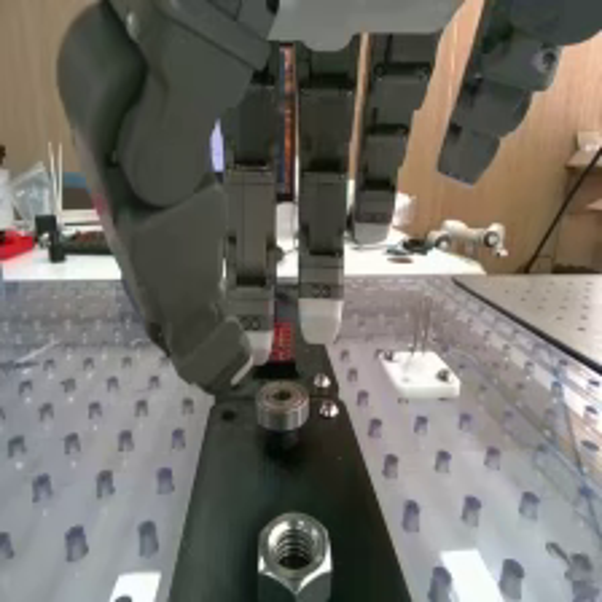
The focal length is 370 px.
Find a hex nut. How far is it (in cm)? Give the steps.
Location: (294, 549)
Opposite edges: (259, 556), (331, 556)
Apparent size = 331 − 259 = 72 px
True size ≈ 1.8 cm
Depth = focal length × true size ÷ apparent size = 370 × 1.8 ÷ 72 = 9.2 cm
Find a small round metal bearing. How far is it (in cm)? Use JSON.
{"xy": [283, 404], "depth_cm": 15.2}
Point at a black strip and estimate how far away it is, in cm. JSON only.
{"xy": [353, 503], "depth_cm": 12.9}
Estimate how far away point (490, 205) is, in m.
2.753
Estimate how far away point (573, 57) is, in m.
2.670
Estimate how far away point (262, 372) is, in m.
0.210
